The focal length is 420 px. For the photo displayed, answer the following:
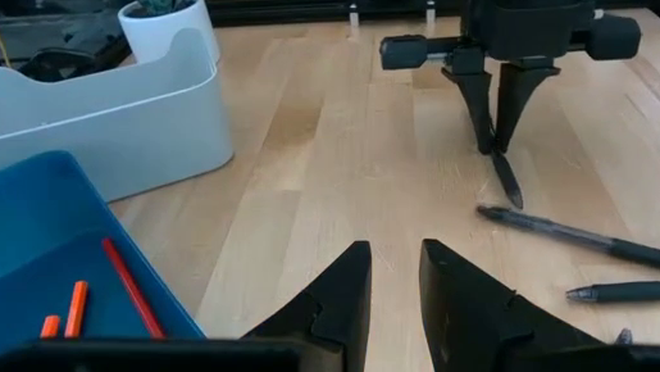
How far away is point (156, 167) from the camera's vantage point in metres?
0.343

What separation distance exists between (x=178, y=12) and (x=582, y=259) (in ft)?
1.524

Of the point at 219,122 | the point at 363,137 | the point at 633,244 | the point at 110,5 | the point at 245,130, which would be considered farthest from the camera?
the point at 110,5

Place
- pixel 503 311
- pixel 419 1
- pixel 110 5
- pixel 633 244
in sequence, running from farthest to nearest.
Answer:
1. pixel 110 5
2. pixel 419 1
3. pixel 633 244
4. pixel 503 311

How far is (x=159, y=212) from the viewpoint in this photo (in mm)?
337

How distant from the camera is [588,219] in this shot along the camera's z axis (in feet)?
0.916

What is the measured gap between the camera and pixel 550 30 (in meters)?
0.256

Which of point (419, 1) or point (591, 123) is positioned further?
point (419, 1)

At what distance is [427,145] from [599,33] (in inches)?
5.99

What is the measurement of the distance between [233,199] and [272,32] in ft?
1.134

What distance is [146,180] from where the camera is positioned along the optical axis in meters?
0.348

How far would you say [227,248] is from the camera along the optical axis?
0.984 ft

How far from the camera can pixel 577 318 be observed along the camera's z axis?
227 mm

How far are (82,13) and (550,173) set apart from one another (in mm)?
3372

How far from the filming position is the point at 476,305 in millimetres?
67

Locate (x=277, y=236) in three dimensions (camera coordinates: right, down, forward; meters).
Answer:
(-0.037, 0.037, 0.303)

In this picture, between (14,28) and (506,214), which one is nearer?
(506,214)

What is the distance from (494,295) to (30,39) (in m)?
3.525

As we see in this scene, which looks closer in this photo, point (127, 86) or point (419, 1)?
point (127, 86)

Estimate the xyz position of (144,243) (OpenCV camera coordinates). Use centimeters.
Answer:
(-13.6, 4.2, 31.3)

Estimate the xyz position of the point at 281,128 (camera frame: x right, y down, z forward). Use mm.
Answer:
(-47, -55, 408)

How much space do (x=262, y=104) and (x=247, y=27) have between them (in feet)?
0.757

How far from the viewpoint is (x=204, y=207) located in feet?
1.098
